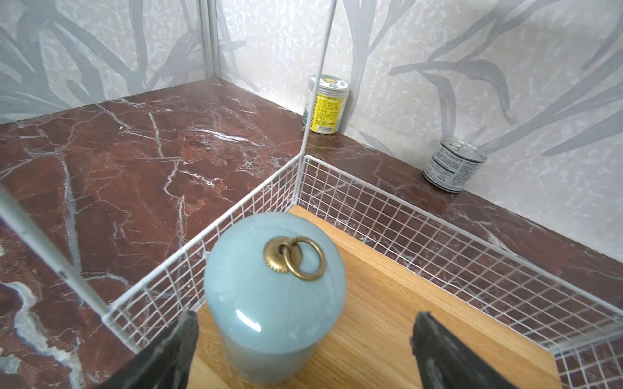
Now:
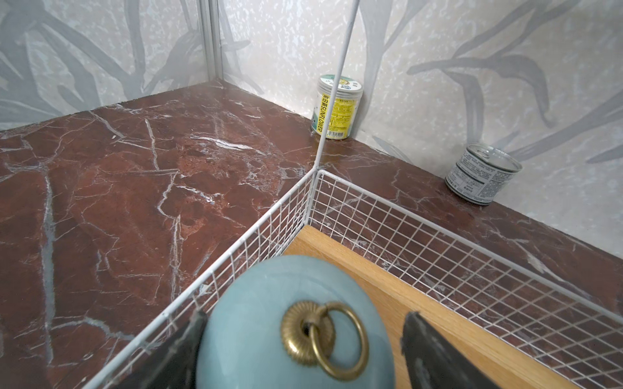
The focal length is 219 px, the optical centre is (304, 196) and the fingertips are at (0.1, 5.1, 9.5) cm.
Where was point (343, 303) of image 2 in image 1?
[308, 237]
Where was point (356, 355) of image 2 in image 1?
[317, 267]
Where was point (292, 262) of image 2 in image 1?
[274, 216]
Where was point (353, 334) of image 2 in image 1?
[315, 255]
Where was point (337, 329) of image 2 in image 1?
[303, 253]
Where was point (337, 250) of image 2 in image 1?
[321, 225]
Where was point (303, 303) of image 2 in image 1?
[280, 237]
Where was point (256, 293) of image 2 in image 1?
[247, 233]
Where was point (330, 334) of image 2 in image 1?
[298, 255]
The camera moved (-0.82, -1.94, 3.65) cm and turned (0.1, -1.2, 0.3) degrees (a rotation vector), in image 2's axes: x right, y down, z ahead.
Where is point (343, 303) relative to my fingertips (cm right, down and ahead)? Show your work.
Match in image 1: (308, 237)
Lens distortion: small
Corrected for the turn = (308, 237) rotated by (-0.1, 1.2, -0.3) degrees = (313, 237)
Disparity in y = 237 - 303 = -66 px
Pixels from centre = 237 - 196 = 41 px
Depth = (focal length * move down - pixels from centre * move ahead) / disparity = (219 * (-1.94) - 41 * 3.65) / (-66) = (-424.86 - 149.65) / (-66) = -574.51 / (-66) = 8.7 cm
Right of the camera ~ 1.6 cm
Down from the camera ~ 4.0 cm
From the fingertips = (right, down, depth) - fingertips = (1.6, 4.0, 8.7) - (0.1, 5.1, 9.5) = (1.5, -1.1, -0.8) cm
Between the fingers? maybe
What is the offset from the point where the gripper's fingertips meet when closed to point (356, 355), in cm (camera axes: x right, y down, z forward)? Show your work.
Match in image 1: (317, 267)
Lens distortion: small
Corrected for the turn = (317, 267) rotated by (-0.1, 1.2, -0.3) degrees = (322, 267)
Disparity in y = 267 - 355 = -88 px
Pixels from centre = 267 - 196 = 71 px
Depth = (focal length * move down - pixels from centre * move ahead) / disparity = (219 * (-1.94) - 71 * 3.65) / (-88) = (-424.86 - 259.15) / (-88) = -684.01 / (-88) = 7.8 cm
Right of the camera ~ 1.9 cm
Down from the camera ~ 5.3 cm
From the fingertips = (right, down, depth) - fingertips = (1.9, 5.3, 7.8) - (0.1, 5.1, 9.5) = (1.8, 0.2, -1.7) cm
Between the fingers? yes
